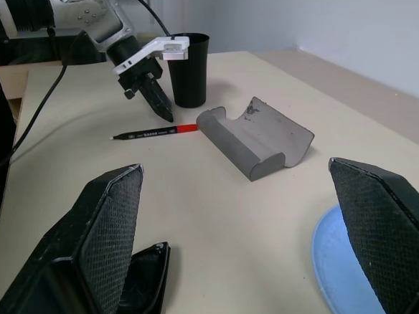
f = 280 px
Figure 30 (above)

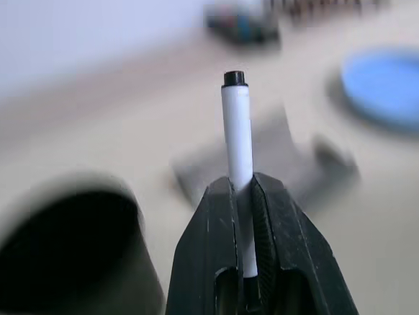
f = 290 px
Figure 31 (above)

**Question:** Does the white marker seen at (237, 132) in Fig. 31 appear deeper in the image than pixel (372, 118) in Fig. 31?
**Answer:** No.

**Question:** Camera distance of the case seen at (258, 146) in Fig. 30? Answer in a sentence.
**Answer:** Seen from the camera, the case seen at (258, 146) in Fig. 30 lies at a depth of 42.5 cm.

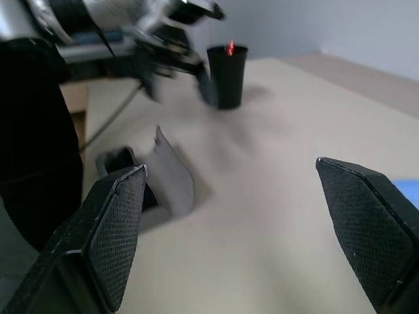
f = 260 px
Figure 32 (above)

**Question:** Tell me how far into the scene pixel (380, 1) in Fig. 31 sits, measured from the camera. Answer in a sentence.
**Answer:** From the lens, pixel (380, 1) in Fig. 31 is about 65.2 cm away.

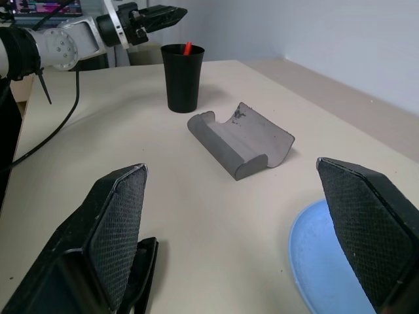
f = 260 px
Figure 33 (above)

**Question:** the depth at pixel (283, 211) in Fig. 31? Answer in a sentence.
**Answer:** The distance between the lens and pixel (283, 211) in Fig. 31 is 7.2 cm.

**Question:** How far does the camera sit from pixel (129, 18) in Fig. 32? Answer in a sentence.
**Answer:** Pixel (129, 18) in Fig. 32 lies at roughly 30.9 cm from the camera.

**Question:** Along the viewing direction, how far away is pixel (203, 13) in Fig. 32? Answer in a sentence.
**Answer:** The z-distance from the camera to pixel (203, 13) in Fig. 32 is 33.7 cm.

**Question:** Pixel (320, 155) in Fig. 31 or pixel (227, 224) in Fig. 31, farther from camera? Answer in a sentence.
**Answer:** As for pixel (320, 155) in Fig. 31 and pixel (227, 224) in Fig. 31, the farther away is pixel (320, 155) in Fig. 31.

